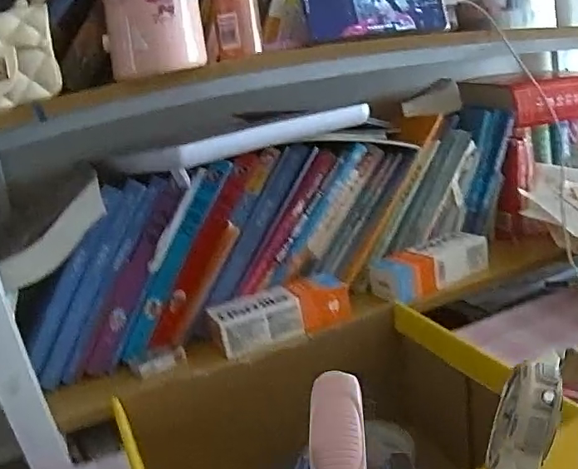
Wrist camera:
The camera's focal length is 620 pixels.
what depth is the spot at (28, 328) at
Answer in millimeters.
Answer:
596 mm.
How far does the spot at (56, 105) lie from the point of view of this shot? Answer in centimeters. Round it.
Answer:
50 cm.
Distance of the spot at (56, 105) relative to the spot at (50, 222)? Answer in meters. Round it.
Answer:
0.11 m.
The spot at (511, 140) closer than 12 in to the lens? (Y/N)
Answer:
N.
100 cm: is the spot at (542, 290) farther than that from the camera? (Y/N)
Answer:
N.
